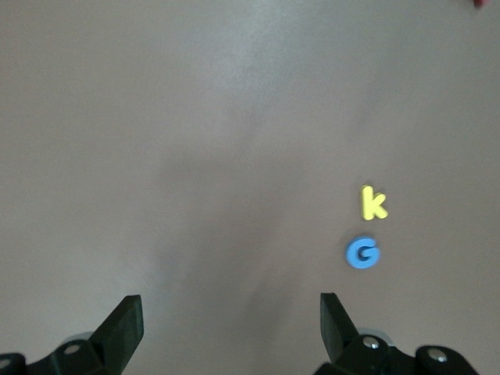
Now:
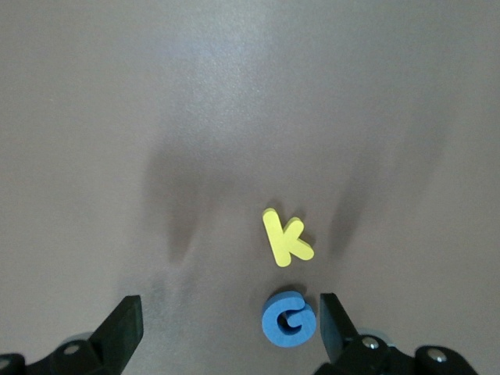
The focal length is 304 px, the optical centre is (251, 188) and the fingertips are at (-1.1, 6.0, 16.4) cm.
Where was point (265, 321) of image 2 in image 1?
[349, 252]
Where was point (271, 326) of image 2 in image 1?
[352, 255]
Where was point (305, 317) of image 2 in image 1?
[373, 251]
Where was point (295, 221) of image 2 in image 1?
[381, 194]
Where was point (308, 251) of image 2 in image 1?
[383, 213]
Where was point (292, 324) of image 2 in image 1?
[365, 255]
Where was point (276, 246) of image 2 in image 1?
[366, 207]
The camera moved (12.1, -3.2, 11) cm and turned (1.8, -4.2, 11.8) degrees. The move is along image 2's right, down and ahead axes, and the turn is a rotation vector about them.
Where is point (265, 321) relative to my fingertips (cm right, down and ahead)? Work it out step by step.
Same point in image 1: (349, 252)
Lens distortion: small
With the camera's turn undone = (349, 252) rotated by (-1.8, 4.2, -11.8) degrees = (387, 239)
Disparity in x = 387 - 265 = 122 px
Pixels from centre = 387 - 251 = 136 px
Depth = (focal length * move right - pixels from centre * move ahead) / disparity = (304 * 12.1 - 136 * 11) / 122 = (3678.4 - 1496) / 122 = 2182.4 / 122 = 17.9 cm
Right of the camera = (x - centre x) * depth / focal length = (265 - 251) * 17.9 / 304 = 0.8 cm
Down from the camera = (y - centre y) * depth / focal length = (321 - 188) * 17.9 / 304 = 7.8 cm
From the fingertips = (right, down, depth) - fingertips = (0.8, 7.8, 17.9) - (-1.1, 6.0, 16.4) = (1.9, 1.8, 1.5) cm
If I closed now, would that point be between the fingertips? no
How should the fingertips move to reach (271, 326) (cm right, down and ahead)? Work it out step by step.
Same point in image 1: (352, 255)
Lens distortion: small
With the camera's turn undone = (352, 255) rotated by (-1.8, 4.2, -11.8) degrees = (391, 242)
Disparity in x = 391 - 271 = 120 px
Pixels from centre = 391 - 251 = 140 px
Depth = (focal length * move right - pixels from centre * move ahead) / disparity = (304 * 12.1 - 140 * 11) / 120 = (3678.4 - 1540) / 120 = 2138.4 / 120 = 17.8 cm
Right of the camera = (x - centre x) * depth / focal length = (271 - 251) * 17.8 / 304 = 1.2 cm
Down from the camera = (y - centre y) * depth / focal length = (326 - 188) * 17.8 / 304 = 8.1 cm
From the fingertips = (right, down, depth) - fingertips = (1.2, 8.1, 17.8) - (-1.1, 6.0, 16.4) = (2.3, 2.1, 1.4) cm
If I closed now, would that point be between the fingertips? no
